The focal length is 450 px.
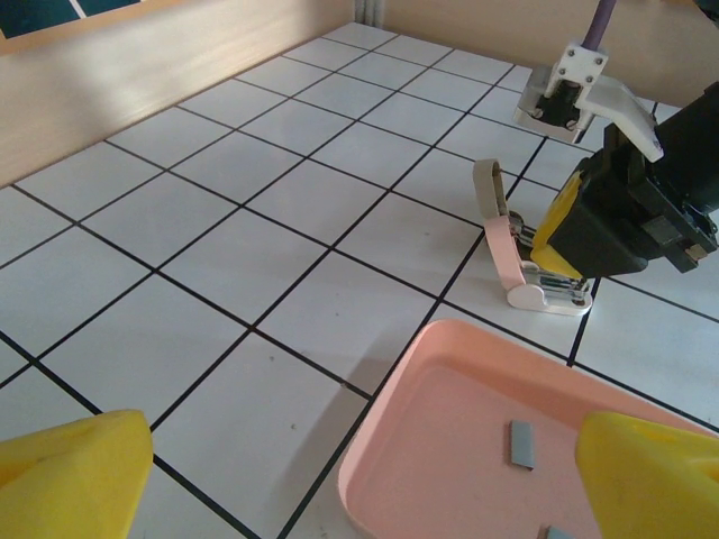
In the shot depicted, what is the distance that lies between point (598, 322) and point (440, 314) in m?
0.12

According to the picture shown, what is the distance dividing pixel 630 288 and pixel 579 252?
0.12 metres

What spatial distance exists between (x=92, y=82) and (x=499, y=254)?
434 mm

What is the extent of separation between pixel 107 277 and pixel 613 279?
40.6cm

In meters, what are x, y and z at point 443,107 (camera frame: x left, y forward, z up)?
(-0.109, 0.562, 0.209)

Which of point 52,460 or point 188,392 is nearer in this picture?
point 52,460

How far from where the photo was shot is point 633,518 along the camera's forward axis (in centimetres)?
7.7

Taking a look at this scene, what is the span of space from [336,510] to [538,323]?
0.634 ft

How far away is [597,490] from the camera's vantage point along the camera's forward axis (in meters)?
0.09

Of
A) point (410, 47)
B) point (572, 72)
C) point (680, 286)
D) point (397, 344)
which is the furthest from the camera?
point (410, 47)

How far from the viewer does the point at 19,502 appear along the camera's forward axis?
6.0 centimetres

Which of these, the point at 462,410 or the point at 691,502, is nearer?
the point at 691,502

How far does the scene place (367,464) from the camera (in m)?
0.25

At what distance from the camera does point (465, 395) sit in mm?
282

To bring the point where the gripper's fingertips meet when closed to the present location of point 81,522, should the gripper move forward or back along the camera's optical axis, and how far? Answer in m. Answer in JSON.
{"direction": "back", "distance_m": 0.021}

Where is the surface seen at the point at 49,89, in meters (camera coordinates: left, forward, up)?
(0.292, 0.418, 0.174)

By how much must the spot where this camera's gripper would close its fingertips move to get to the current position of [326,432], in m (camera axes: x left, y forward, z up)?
(0.020, 0.172, -0.062)

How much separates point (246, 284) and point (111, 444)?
26.7 centimetres

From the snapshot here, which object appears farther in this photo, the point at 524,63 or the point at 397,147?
the point at 524,63

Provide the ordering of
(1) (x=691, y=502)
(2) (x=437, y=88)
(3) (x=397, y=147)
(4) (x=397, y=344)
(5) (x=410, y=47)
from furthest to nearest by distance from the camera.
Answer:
(5) (x=410, y=47) → (2) (x=437, y=88) → (3) (x=397, y=147) → (4) (x=397, y=344) → (1) (x=691, y=502)

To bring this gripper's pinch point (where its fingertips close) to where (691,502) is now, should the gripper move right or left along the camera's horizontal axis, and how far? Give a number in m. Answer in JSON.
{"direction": "right", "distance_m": 0.047}

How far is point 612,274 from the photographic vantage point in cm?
27.5

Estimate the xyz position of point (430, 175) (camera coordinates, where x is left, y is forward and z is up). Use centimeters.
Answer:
(-7.5, 45.5, 9.9)

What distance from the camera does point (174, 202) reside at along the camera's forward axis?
1.342ft

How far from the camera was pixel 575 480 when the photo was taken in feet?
0.81

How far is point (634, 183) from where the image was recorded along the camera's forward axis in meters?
0.22

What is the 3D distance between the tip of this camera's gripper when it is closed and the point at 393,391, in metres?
0.16
